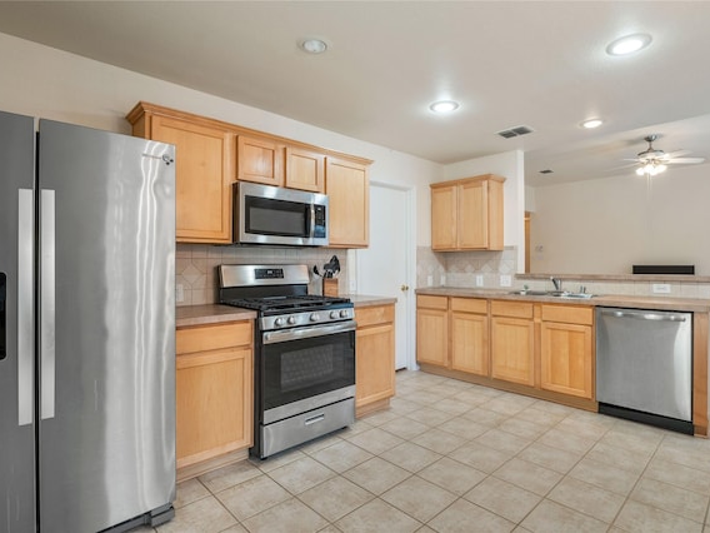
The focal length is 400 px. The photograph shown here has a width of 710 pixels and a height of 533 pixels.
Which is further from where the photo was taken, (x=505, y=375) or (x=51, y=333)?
(x=505, y=375)

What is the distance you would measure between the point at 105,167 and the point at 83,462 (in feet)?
4.15

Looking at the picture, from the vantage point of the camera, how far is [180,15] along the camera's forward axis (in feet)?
6.74

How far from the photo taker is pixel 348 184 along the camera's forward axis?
345cm

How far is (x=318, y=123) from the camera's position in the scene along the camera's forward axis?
3.61 metres

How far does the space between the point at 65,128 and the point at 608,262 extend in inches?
322

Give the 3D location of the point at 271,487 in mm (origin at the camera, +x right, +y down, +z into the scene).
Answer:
(-456, 1216, 2239)

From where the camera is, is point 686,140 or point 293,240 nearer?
point 293,240

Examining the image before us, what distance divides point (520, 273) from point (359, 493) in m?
2.99

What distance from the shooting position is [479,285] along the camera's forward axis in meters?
4.67

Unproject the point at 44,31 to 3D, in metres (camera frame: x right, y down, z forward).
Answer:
(-1.67, -1.26, 2.21)

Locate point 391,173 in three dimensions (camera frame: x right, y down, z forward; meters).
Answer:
(0.41, -1.02, 4.41)

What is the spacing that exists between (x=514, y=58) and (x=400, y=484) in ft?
8.49

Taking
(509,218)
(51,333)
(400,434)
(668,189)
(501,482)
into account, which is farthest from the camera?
(668,189)

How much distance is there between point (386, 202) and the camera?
447cm

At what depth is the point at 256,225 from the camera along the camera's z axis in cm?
279

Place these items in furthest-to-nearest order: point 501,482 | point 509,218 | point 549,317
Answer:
1. point 509,218
2. point 549,317
3. point 501,482

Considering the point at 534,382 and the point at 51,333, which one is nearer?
the point at 51,333

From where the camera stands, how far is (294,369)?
2.64 m

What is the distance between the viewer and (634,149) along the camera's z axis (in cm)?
515

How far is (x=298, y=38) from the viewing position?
225 cm

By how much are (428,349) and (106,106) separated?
360cm

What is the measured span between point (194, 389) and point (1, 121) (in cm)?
149
